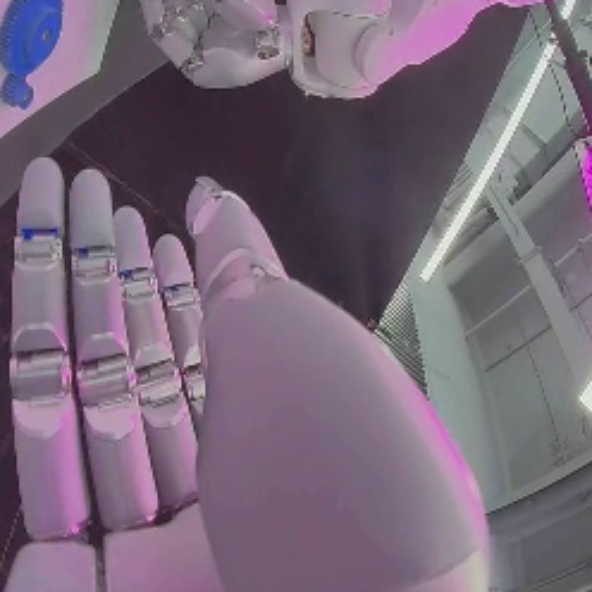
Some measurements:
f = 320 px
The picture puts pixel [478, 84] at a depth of 4ft.
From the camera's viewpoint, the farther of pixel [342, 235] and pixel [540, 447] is pixel [540, 447].
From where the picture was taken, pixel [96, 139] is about 3ft away.
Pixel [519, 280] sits 8ft from the camera.
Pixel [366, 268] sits 5ft from the camera.
